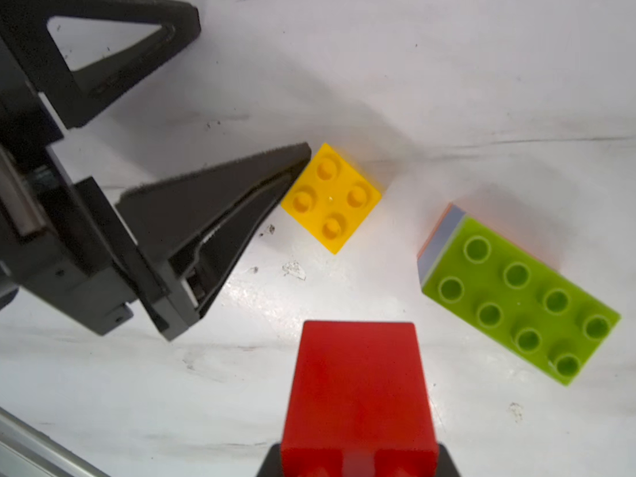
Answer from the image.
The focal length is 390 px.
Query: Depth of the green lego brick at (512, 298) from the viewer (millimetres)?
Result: 139 millimetres
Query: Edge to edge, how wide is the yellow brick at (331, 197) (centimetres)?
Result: 3.0 centimetres
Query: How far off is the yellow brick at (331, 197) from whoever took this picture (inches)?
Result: 6.2 inches
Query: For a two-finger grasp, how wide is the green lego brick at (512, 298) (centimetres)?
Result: 3.1 centimetres
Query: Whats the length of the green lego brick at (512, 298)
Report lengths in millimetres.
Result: 65 millimetres
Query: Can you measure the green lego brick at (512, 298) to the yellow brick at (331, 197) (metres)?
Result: 0.078 metres
